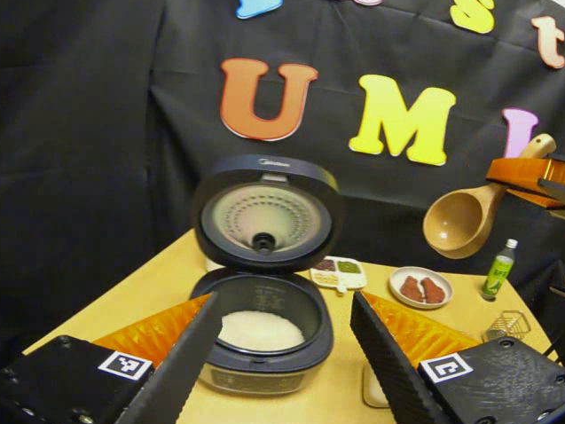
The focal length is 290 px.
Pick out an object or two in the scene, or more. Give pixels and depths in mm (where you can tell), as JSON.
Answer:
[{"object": "wire basket", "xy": [508, 322]}, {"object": "green bottle", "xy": [498, 270], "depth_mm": 583}, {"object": "wooden spoon", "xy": [465, 222]}, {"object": "wooden table", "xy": [299, 418]}, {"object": "small divided dish", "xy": [337, 271], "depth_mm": 741}, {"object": "black rice cooker", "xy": [261, 357], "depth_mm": 313}]

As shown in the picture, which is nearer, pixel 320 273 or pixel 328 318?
pixel 328 318

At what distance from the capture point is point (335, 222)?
1.270 ft

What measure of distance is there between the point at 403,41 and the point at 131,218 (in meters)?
1.189

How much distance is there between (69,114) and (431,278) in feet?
3.873

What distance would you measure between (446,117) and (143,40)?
1.087 m

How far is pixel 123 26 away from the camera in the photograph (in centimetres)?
62.5

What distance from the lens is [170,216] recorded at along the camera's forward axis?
41.33 inches

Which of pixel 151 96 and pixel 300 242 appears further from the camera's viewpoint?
pixel 151 96

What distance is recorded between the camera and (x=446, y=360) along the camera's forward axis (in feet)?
0.234

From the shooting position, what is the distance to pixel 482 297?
2.049ft

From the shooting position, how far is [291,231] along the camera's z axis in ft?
1.409

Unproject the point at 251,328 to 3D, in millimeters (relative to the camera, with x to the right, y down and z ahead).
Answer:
(-56, 234, 457)

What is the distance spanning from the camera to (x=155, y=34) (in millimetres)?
757

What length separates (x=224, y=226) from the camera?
1.409ft

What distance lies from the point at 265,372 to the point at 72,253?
31.70 inches

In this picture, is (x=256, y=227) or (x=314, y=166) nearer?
(x=314, y=166)

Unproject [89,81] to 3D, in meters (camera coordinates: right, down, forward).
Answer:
(-0.599, -0.421, 0.620)
